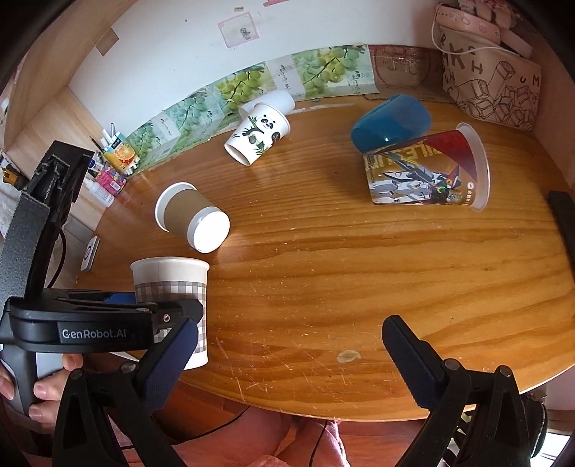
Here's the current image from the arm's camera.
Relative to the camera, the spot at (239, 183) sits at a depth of 12 inches.
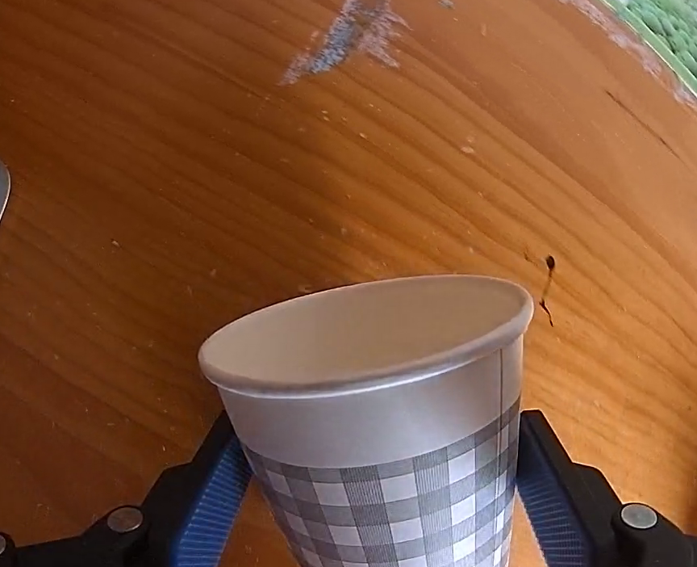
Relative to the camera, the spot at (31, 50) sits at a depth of 5 inches.
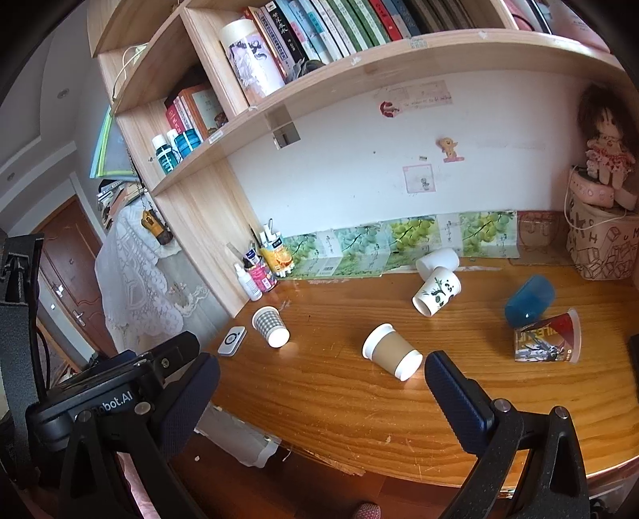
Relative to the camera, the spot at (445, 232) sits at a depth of 23 inches.
